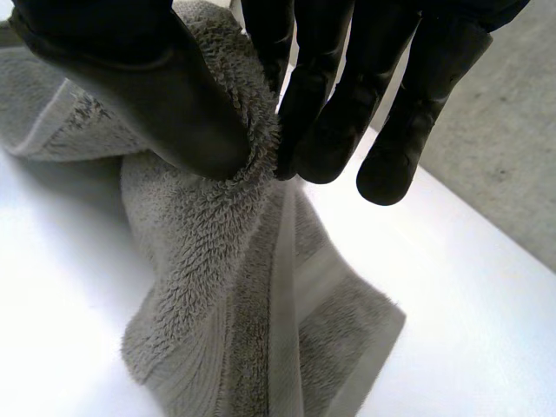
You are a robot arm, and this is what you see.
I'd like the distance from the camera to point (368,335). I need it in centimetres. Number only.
27.9
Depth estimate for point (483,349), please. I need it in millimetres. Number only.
337
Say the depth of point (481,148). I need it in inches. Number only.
22.9
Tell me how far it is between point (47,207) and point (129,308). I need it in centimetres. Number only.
10.2
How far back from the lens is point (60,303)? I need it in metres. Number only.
0.208
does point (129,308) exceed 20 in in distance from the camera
No.
